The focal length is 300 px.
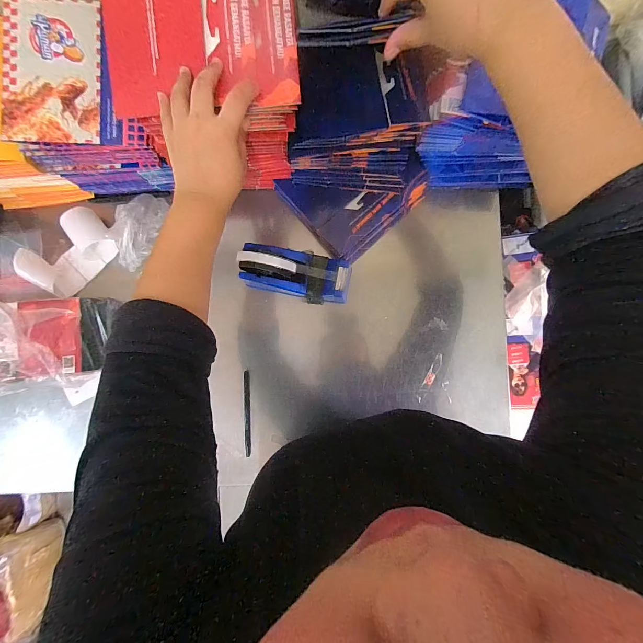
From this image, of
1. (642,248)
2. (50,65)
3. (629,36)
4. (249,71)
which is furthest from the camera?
(629,36)

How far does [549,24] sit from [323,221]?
0.295 m

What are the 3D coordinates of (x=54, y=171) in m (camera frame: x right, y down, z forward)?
(-0.370, -0.207, 0.418)

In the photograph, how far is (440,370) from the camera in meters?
0.474

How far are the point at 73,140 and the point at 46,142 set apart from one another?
3.4cm

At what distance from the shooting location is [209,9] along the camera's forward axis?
31.2 cm

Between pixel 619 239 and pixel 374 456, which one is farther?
pixel 374 456

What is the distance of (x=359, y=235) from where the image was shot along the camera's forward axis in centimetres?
44.1

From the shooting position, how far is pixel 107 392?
0.825 ft

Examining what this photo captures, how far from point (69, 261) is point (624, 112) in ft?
2.280

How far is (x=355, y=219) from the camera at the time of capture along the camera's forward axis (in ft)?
1.448

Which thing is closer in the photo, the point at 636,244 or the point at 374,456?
the point at 636,244

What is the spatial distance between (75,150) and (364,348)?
788mm

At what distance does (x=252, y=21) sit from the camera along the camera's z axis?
315 mm

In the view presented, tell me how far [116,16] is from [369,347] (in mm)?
839

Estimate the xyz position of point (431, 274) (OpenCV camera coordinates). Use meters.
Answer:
(0.250, -0.107, 0.686)

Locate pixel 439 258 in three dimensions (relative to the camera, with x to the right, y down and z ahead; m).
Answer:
(0.258, -0.138, 0.662)

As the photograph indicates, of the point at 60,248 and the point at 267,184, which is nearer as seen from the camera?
the point at 267,184

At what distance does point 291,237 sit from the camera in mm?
643

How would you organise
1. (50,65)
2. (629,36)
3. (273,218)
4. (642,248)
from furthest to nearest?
(273,218) → (629,36) → (50,65) → (642,248)

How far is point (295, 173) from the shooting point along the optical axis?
17.81 inches

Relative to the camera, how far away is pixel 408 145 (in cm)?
40.5

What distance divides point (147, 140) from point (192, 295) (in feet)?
0.750
